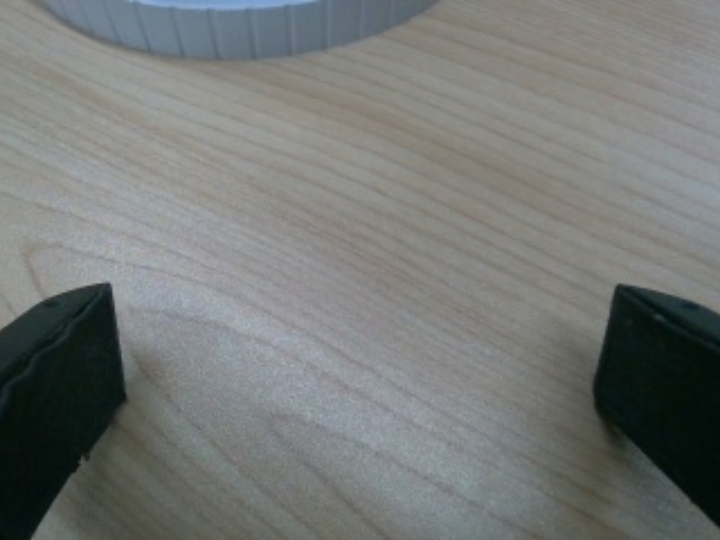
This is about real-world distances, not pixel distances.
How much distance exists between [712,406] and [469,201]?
0.064 m

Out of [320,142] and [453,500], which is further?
[320,142]

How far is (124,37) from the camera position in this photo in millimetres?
132

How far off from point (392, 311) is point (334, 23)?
83mm

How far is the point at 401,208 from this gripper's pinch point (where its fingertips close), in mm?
24

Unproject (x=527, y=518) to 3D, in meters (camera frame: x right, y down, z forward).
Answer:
(0.029, 0.043, 0.088)

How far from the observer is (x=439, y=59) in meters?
0.140

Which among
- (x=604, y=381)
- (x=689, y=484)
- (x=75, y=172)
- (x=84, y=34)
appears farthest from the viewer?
(x=84, y=34)

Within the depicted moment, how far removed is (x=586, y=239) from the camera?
0.115m

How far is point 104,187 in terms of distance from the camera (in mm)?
112

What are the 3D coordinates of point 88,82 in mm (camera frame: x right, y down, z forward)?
(-75, -52, 127)

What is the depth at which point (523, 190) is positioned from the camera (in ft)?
0.395

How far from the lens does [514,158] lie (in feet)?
0.409

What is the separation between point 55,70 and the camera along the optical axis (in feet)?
0.421

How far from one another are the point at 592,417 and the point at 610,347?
2.1cm

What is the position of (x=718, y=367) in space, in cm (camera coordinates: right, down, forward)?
(4.5, 1.2, 6.6)

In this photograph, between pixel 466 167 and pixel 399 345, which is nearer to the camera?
pixel 399 345

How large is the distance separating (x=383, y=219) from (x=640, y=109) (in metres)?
0.078

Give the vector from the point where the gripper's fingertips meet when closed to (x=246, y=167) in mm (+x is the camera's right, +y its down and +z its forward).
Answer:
(-26, -32, 5)

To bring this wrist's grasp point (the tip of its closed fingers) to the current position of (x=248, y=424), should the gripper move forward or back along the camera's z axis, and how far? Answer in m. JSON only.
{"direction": "back", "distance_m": 0.022}

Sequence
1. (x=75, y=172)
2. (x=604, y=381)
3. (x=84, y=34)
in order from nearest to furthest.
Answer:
1. (x=604, y=381)
2. (x=75, y=172)
3. (x=84, y=34)

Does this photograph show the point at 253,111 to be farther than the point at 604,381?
Yes

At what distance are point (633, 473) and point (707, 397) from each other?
3.2cm

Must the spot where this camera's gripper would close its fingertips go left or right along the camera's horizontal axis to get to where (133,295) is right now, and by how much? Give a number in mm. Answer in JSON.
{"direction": "left", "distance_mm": 46}

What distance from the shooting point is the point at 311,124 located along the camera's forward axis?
126 mm

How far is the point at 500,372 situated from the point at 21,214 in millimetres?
112

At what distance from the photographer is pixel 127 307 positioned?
9.9cm
